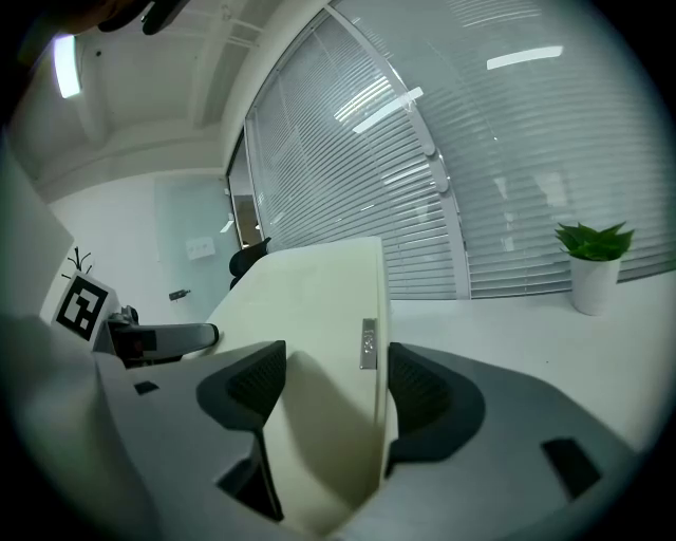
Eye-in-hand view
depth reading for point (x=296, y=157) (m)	0.652
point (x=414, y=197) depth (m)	0.382
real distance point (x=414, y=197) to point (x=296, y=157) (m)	0.587
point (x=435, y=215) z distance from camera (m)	0.358
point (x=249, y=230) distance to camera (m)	1.682
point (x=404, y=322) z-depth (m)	0.340
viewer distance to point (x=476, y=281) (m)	0.320
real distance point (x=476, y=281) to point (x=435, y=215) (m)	0.196
